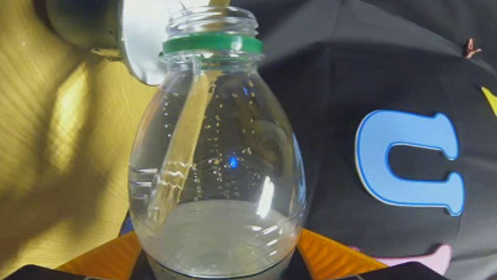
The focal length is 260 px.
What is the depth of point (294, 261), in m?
0.10
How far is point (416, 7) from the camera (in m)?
0.41
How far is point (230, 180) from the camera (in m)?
0.08
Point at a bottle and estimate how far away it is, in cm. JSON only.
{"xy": [215, 160], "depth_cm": 7.7}
